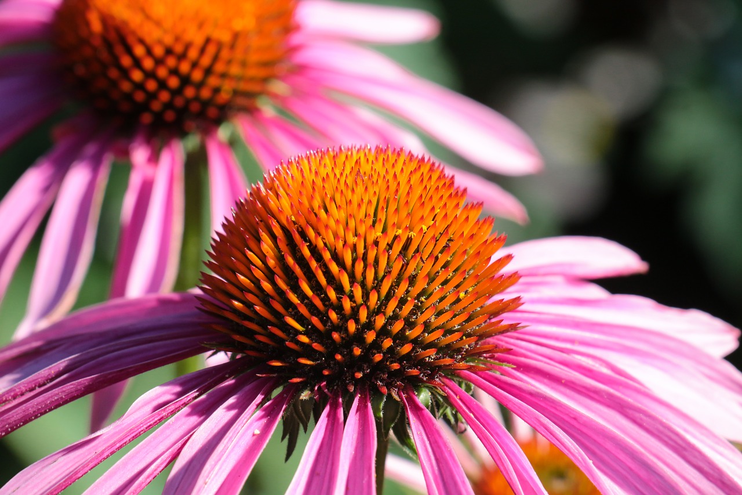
Looking at the spiky center cone located at <360, 273> and the pink petal located at <420, 105>, the camera sits closer to the spiky center cone.
Seen from the camera, the magenta petal located at <68, 238> lies at a depth of 16.2 centimeters.
The z-distance from the camera to the spot at <253, 51> is 17.3 centimeters.
Seen from the camera, the spot at <591, 261> lies at a depth of 14.6 centimeters.
Looking through the camera, the spot at <331, 235> is about 12.8 centimeters away.
From where the picture was taken, the spot at <46, 344> is about 13.9 centimeters away.
Taking depth into account, the magenta petal located at <68, 238> and the spot at <331, 235> are 4.8 centimeters apart.
